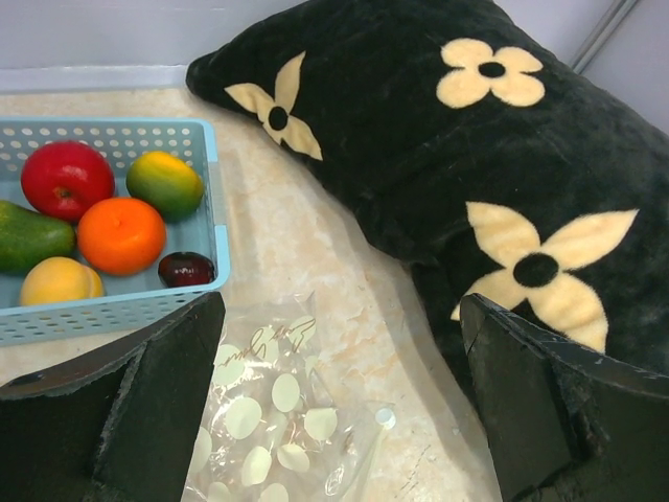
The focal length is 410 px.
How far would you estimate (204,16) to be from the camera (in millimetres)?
552

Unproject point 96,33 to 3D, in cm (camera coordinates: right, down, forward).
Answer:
(-31.7, -28.3, 52.5)

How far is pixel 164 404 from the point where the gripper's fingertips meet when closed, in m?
0.068

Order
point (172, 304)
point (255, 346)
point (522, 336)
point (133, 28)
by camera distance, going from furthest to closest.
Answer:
point (133, 28)
point (172, 304)
point (255, 346)
point (522, 336)

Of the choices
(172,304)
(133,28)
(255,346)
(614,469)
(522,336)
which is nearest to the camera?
(614,469)

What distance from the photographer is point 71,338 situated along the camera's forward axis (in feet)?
1.217

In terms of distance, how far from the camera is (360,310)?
0.452 meters

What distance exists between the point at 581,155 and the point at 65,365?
1.290 ft

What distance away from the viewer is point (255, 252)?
463mm

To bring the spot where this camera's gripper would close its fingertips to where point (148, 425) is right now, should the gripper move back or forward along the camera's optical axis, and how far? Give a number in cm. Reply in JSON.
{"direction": "back", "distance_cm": 5.6}

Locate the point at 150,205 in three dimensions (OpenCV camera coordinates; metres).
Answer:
(-0.190, -0.046, 0.406)

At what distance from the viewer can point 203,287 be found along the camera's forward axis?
337mm

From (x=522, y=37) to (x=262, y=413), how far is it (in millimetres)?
450

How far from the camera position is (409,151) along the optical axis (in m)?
0.408

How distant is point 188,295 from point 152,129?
0.203 metres

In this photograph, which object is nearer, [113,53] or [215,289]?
[215,289]

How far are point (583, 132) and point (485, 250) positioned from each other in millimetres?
138

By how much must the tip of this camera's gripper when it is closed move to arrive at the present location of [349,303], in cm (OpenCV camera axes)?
(1.0, 3.8, 30.4)

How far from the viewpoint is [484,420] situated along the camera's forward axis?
12.5cm

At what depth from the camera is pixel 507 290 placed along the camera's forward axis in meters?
0.354

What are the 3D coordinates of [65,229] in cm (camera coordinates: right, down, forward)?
(-25.3, -2.0, 37.2)

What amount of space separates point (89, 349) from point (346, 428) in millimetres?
244

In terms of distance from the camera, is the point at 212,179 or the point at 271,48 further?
the point at 271,48

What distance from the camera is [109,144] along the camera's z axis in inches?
17.08

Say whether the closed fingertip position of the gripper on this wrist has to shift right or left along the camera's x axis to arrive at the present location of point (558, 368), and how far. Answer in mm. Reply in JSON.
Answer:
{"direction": "right", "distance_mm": 43}

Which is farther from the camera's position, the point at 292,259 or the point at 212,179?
the point at 292,259

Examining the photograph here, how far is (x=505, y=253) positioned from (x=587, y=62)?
2.464ft
